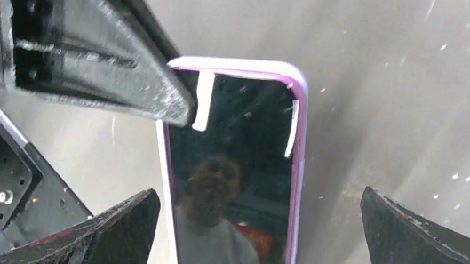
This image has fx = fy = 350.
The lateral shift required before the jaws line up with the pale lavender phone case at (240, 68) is 0.4 inches left.
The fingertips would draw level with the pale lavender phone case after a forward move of 2.0 inches.
